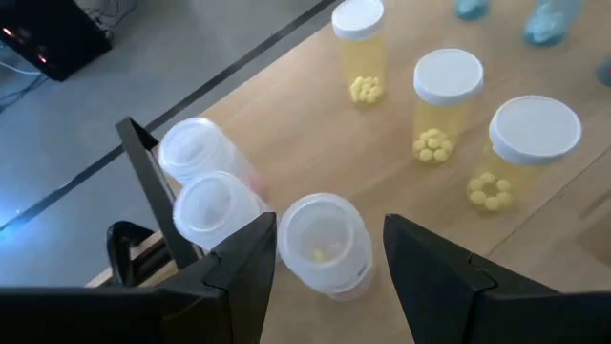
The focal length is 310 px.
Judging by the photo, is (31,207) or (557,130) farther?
(31,207)

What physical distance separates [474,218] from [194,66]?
6.321ft

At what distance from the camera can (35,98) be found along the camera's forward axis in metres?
2.064

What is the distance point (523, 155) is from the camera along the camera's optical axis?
104 millimetres

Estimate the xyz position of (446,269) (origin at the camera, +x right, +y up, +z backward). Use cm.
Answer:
(3.1, -2.1, -6.8)

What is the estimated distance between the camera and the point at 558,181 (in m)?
0.152

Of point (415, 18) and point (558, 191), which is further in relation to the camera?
point (415, 18)

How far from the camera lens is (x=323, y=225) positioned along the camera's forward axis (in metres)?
0.113

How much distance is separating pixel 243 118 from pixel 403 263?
0.167 meters

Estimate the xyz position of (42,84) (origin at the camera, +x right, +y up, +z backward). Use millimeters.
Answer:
(-1840, 625, -2123)

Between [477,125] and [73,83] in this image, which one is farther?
[73,83]

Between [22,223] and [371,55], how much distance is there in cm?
209.4

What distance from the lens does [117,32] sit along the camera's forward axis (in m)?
2.176

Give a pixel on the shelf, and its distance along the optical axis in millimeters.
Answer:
[315, 143], 197 millimeters

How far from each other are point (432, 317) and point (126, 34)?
2.643 metres

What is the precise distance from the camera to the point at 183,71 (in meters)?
1.810

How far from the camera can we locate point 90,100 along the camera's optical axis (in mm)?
1909

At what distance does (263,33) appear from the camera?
1788 millimetres
